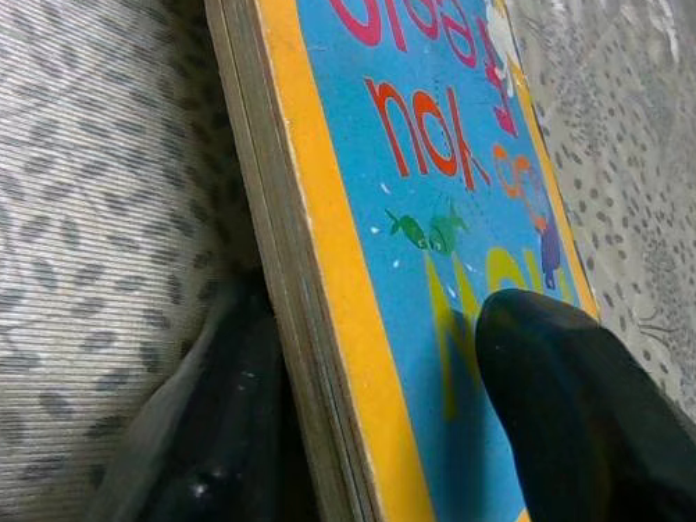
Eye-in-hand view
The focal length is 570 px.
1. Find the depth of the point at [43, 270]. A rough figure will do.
8 cm.
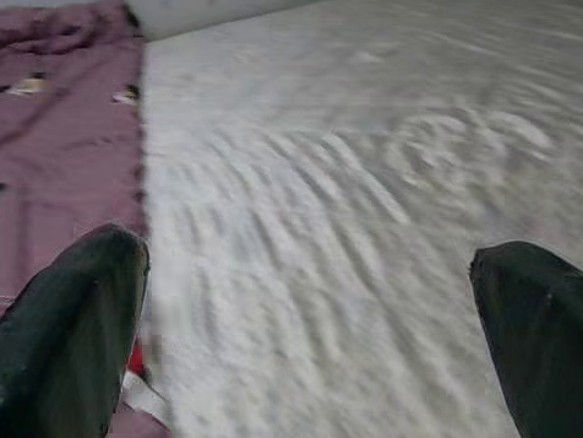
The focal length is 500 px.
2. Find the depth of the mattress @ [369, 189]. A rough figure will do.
56 cm.
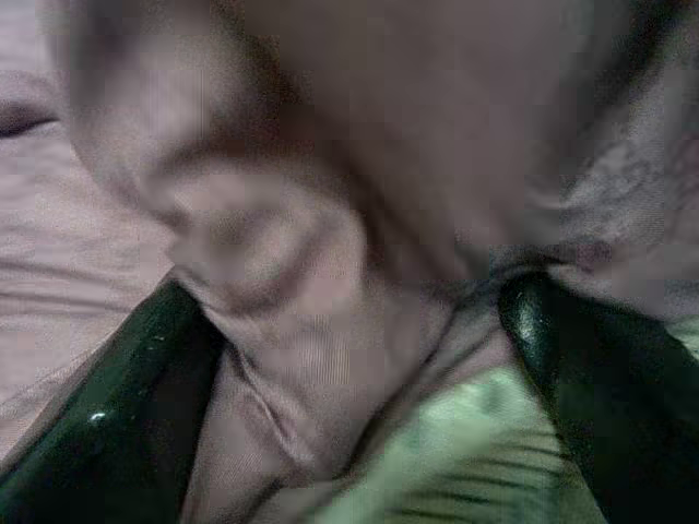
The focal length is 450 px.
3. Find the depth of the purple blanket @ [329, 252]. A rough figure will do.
6 cm.
